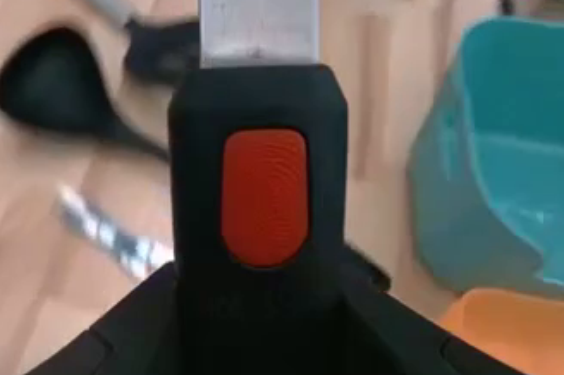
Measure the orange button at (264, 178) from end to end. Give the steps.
Real span ≈ 2.1 cm
Edge pixels: (264, 128), (264, 267)
Apparent span = 267 − 128 = 139 px
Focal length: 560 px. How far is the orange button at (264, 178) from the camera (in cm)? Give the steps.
Depth = focal length × real span ÷ apparent span = 560 × 2.1 ÷ 139 = 8.5 cm
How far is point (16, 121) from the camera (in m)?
0.418
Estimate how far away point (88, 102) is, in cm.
43.6
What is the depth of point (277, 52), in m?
0.085
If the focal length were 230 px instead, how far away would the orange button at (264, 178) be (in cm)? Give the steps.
Depth = focal length × real span ÷ apparent span = 230 × 2.1 ÷ 139 = 3.5 cm
